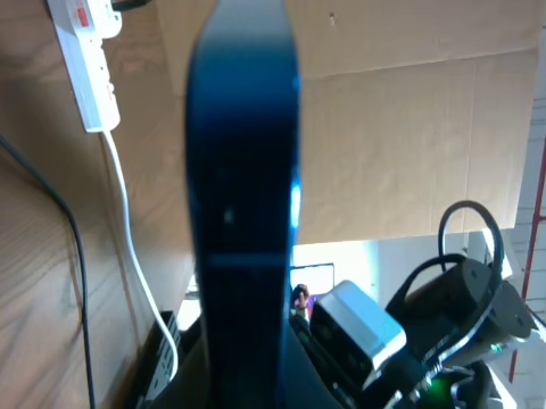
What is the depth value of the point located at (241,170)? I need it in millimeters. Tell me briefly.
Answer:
46 millimetres.
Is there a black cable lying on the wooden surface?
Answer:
Yes, a black cable runs across the wooden surface.
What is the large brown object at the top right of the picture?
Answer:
A cardboard box
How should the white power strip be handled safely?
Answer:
Keep it dry and hold its casing
